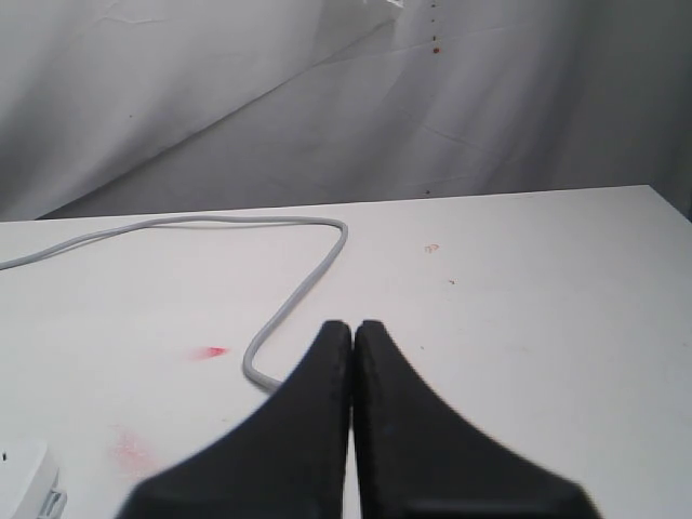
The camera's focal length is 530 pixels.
> ok so the surface at [203, 446] and the surface at [664, 261], which one is further away from the camera in this shot
the surface at [664, 261]
> In this image, which is closer: the surface at [547, 309] or the surface at [336, 265]?
the surface at [547, 309]
> camera to the surface at [434, 417] distance pls
[inches]
3.0 inches
> Which one is closer to the lens, the surface at [344, 241] or the surface at [626, 300], in this image?
the surface at [626, 300]
> What is the true 3D distance from the surface at [344, 241] to the surface at [336, 265]? [inches]
1.8 inches
